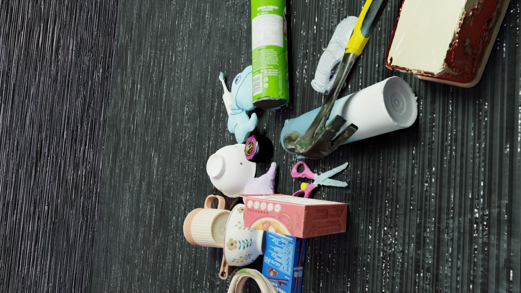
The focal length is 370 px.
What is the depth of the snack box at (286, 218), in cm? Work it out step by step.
Opposite edges: (244, 209), (346, 223)
Actual size across the line of sight ~ 14.9 cm
Size in the image = sqrt((346 - 244)**2 + (223 - 209)**2) = 103 px
Depth = focal length * actual size / size in the image = 370 * 14.9 / 103 = 53.5 cm
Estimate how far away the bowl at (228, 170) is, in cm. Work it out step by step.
Opposite edges: (218, 149), (243, 193)
Actual size across the line of sight ~ 10.5 cm
Size in the image = sqrt((243 - 218)**2 + (193 - 149)**2) = 51 px
Depth = focal length * actual size / size in the image = 370 * 10.5 / 51 = 76.2 cm
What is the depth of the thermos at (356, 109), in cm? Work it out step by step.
Opposite edges: (280, 141), (416, 96)
Actual size across the line of sight ~ 20.3 cm
Size in the image = sqrt((416 - 280)**2 + (141 - 96)**2) = 143 px
Depth = focal length * actual size / size in the image = 370 * 20.3 / 143 = 52.5 cm
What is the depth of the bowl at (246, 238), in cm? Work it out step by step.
Opposite edges: (244, 204), (238, 266)
Actual size across the line of sight ~ 11.4 cm
Size in the image = sqrt((244 - 238)**2 + (266 - 204)**2) = 62 px
Depth = focal length * actual size / size in the image = 370 * 11.4 / 62 = 68.0 cm
